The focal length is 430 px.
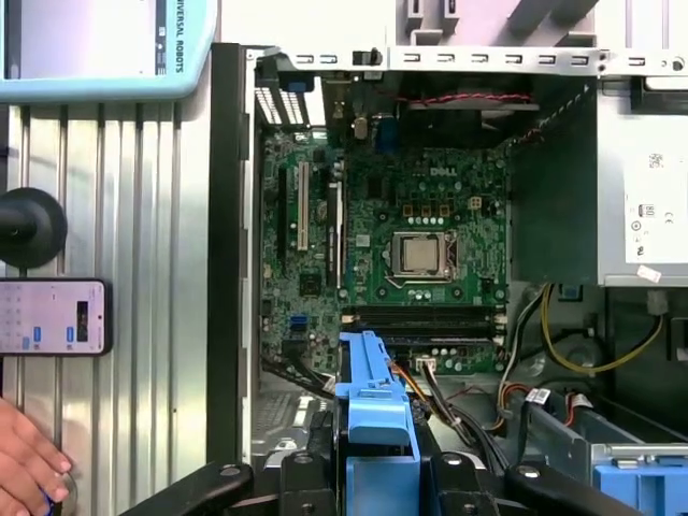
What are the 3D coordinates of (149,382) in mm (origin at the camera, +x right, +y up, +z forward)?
(-200, -123, 440)

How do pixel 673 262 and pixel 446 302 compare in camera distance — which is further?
pixel 446 302

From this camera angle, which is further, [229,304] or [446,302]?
[446,302]

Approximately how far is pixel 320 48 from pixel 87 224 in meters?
0.318

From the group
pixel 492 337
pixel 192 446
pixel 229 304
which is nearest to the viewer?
pixel 229 304

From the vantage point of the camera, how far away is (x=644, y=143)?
0.939 feet

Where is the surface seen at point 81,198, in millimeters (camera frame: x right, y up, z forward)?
(-273, 69, 440)

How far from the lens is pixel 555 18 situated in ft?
1.438

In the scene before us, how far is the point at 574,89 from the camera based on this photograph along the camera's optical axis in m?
0.302

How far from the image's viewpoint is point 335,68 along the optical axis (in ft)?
0.885

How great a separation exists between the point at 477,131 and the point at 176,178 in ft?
0.983

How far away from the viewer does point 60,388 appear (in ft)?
1.452

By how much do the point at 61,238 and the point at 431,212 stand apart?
0.381m

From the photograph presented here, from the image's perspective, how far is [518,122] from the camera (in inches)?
12.63

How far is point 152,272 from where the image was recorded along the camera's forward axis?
441 mm

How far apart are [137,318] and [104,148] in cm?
18.1

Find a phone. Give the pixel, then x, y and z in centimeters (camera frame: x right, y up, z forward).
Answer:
[54,317], at (-29.1, -5.4, 42.6)

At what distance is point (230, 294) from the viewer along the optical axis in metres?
0.268
